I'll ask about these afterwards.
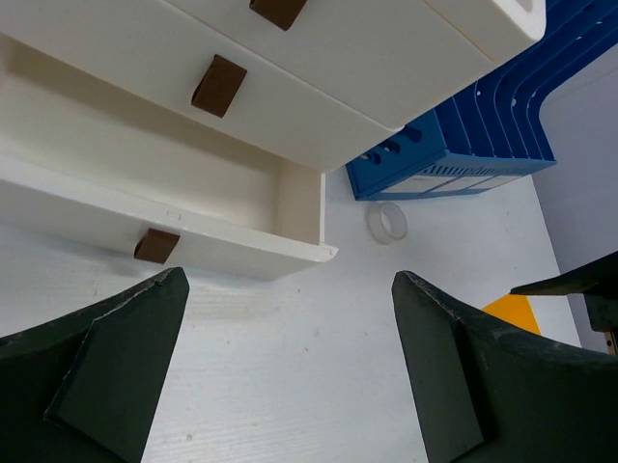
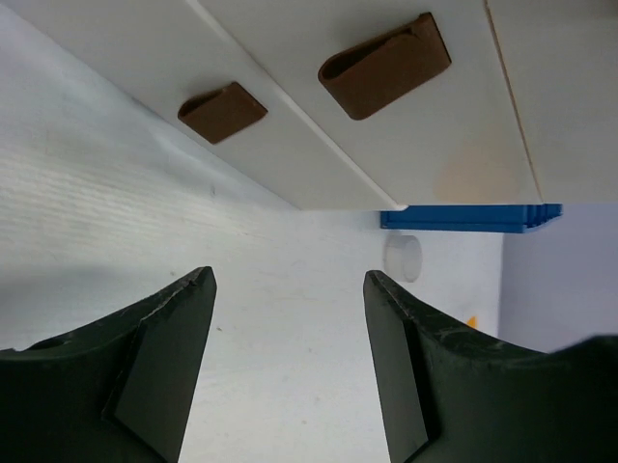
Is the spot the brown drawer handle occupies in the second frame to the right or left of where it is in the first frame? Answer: right
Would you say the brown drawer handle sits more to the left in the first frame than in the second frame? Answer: yes
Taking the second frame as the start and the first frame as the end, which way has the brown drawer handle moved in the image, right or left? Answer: left
